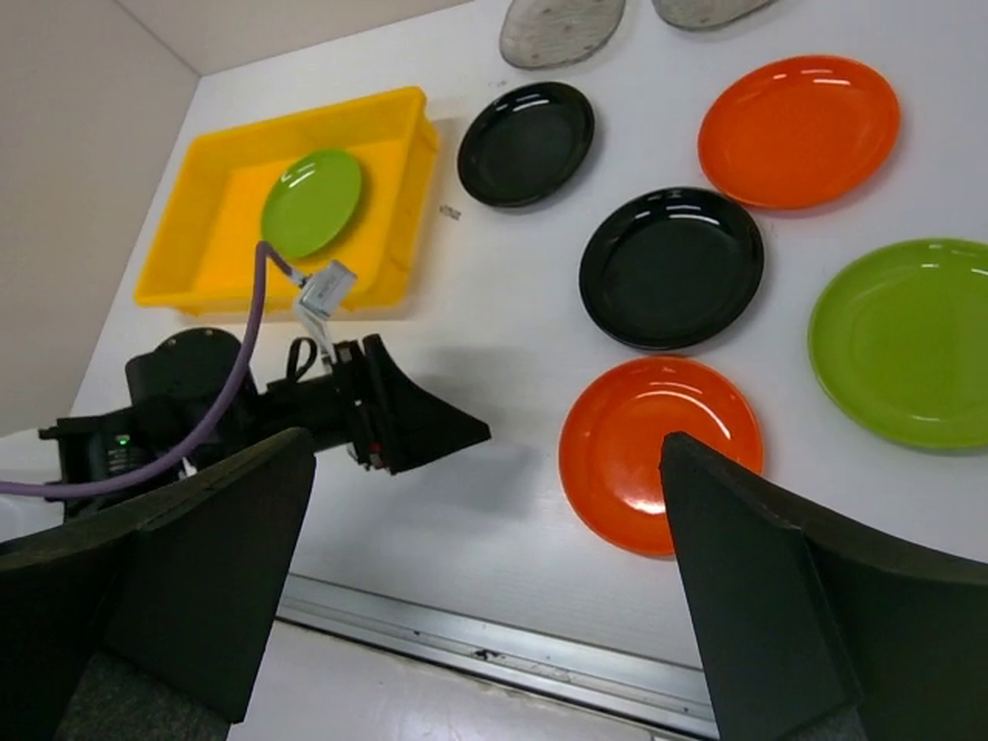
The approach-axis offset between the TCP and the orange plate near (646, 400) is 21.0 centimetres.
The approach-axis offset between the TCP and the black plate near (670, 269) is 31.2 centimetres.
Measured sideways from the fingers, the position of the black plate near (670, 269) is 14.1 centimetres right.
Relative to the gripper, the orange plate near (646, 400) is on the right.
